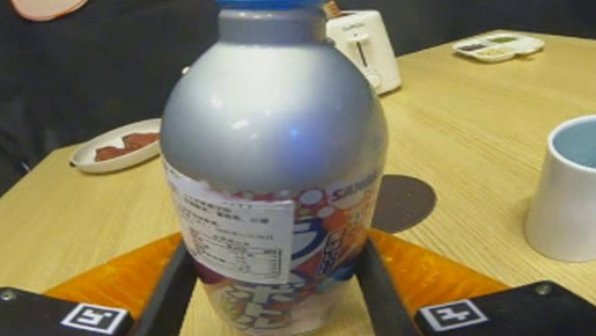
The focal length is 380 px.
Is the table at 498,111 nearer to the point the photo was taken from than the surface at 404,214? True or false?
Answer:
false
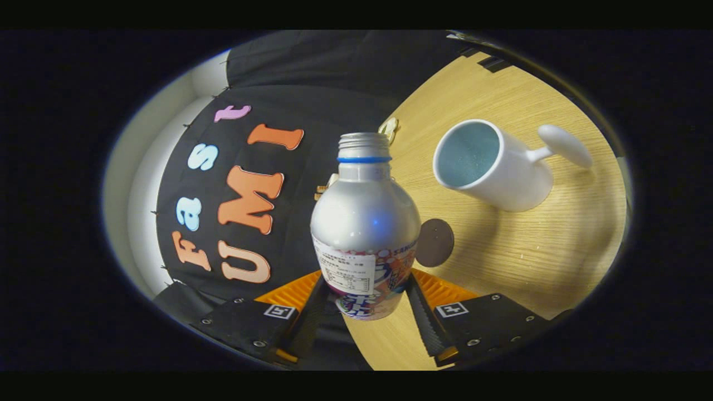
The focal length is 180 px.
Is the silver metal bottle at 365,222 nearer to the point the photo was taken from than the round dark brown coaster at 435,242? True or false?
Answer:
true
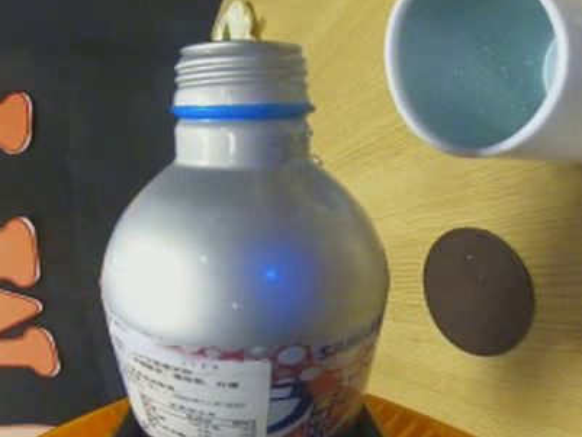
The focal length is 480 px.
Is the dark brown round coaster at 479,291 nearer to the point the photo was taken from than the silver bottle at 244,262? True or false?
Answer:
false
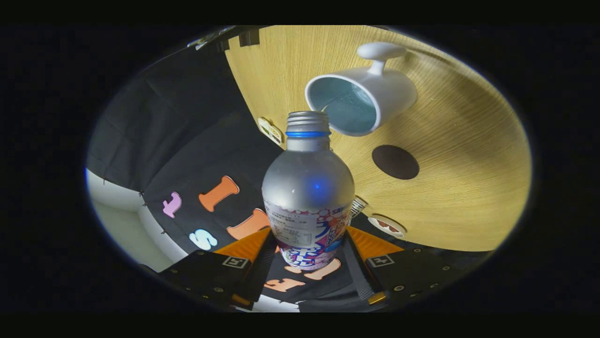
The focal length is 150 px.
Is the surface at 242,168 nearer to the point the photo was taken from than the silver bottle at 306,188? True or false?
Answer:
false
